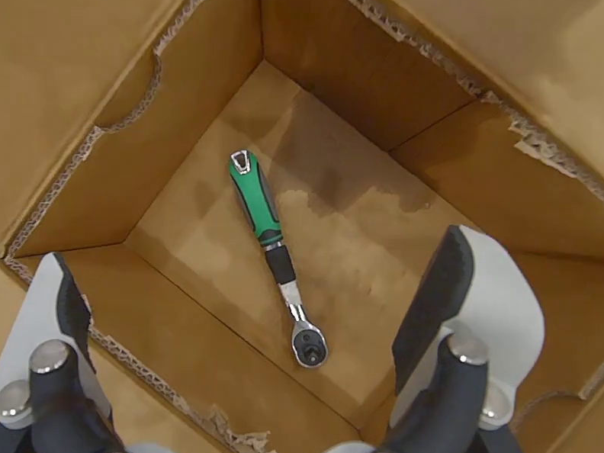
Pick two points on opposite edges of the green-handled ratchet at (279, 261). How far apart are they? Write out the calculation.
True span: about 19.9 cm
Edges: (240, 150), (316, 367)
Span in pixels = sqrt((316 - 240)^2 + (367 - 150)^2) = 230 px
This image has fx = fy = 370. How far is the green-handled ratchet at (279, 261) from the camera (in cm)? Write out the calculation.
Distance = focal length * true span / span in pixels = 370 * 19.9 / 230 = 32.0 cm
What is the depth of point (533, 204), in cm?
23.6
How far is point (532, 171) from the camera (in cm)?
20.6
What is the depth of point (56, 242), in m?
0.23
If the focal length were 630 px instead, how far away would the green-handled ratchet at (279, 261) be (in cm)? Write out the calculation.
Distance = focal length * true span / span in pixels = 630 * 19.9 / 230 = 54.5 cm
